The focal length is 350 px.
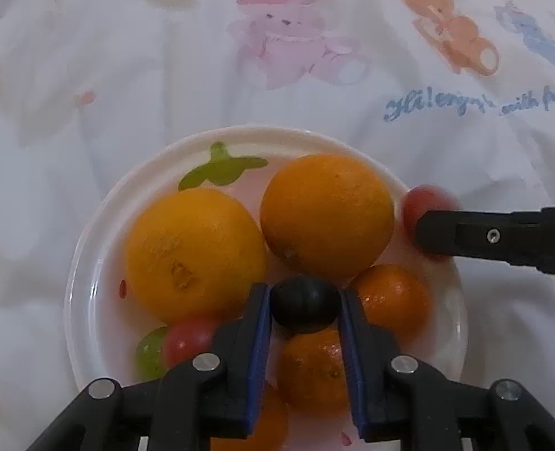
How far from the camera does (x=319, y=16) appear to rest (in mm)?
257

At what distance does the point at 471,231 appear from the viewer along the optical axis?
0.387 feet

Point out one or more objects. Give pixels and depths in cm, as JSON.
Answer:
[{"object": "dark grape", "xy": [304, 303], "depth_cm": 11.1}]

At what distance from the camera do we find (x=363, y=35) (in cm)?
25.0

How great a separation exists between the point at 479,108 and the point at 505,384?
0.749ft

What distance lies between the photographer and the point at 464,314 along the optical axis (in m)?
0.16

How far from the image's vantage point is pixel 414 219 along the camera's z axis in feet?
0.50

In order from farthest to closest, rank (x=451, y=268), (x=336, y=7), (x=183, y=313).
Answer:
(x=336, y=7) → (x=451, y=268) → (x=183, y=313)

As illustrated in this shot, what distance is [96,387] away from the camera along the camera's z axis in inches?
2.70

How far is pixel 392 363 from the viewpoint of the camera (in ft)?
0.25

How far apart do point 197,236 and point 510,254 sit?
116 mm

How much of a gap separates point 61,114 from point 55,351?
0.14 m

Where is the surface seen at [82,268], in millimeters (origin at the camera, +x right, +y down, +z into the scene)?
(-92, 21, 145)

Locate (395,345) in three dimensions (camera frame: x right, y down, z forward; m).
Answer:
(0.032, 0.033, 0.088)

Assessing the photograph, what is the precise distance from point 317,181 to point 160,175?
8.2 centimetres

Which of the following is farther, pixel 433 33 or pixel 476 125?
pixel 433 33

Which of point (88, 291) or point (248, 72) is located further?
point (248, 72)

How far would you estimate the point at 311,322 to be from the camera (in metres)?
0.11
